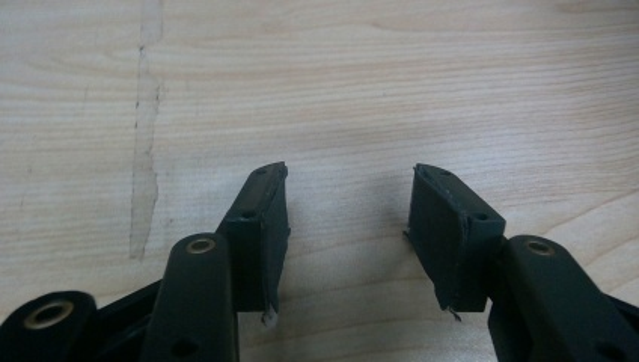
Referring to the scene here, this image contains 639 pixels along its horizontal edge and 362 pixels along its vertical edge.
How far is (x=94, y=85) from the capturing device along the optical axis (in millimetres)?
133

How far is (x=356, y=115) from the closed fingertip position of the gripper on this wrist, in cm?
3.6

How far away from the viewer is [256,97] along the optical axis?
5.17 inches

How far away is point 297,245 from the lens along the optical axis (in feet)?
0.349

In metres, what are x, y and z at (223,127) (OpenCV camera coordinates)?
(-0.036, -0.020, 0.125)

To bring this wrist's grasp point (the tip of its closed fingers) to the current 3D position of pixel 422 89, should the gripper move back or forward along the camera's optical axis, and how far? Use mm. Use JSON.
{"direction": "forward", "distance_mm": 21}

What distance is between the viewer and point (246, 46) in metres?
0.143

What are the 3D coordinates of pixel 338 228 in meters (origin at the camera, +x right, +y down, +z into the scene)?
(0.007, 0.016, 0.109)

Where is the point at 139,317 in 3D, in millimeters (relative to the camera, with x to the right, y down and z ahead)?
(-35, 26, 63)

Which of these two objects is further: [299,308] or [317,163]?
[317,163]

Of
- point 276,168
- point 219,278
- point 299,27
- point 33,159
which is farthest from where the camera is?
point 299,27

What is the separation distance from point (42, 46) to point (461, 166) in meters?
0.183

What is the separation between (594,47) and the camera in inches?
5.71

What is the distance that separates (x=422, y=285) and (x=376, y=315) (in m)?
0.018

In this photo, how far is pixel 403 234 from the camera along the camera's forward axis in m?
0.108

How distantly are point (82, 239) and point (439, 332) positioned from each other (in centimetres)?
11.7

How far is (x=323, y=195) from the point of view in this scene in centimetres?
11.4

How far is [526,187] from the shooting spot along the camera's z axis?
0.116 metres

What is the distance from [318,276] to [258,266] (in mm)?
35

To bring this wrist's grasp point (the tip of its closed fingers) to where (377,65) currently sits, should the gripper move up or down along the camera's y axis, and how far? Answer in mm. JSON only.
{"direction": "up", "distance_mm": 56}

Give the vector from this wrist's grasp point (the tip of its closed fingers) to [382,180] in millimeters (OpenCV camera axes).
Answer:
(12, -7, 4)

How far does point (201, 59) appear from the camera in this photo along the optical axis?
0.458 ft

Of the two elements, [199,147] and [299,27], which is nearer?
[199,147]

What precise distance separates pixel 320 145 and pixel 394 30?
7.0 cm

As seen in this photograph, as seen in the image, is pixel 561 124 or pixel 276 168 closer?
pixel 276 168

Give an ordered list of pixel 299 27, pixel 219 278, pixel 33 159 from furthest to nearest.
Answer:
pixel 299 27 > pixel 33 159 > pixel 219 278

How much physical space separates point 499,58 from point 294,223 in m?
0.116
